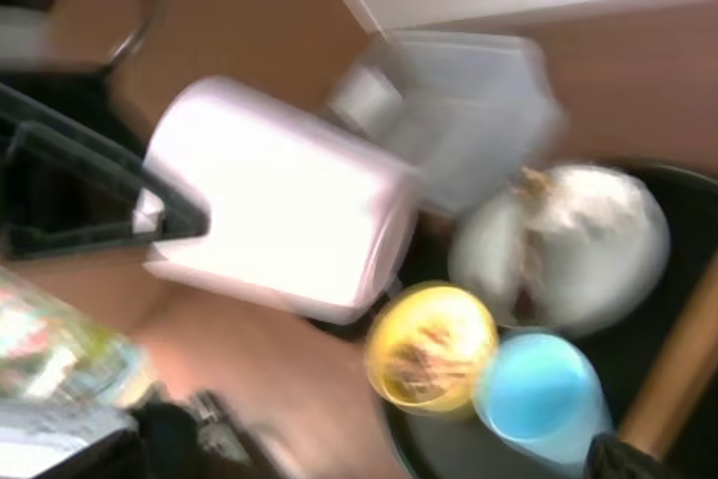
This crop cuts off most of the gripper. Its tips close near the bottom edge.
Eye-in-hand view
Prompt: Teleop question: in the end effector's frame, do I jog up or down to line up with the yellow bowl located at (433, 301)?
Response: down

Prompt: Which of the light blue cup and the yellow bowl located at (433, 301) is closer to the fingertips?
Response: light blue cup

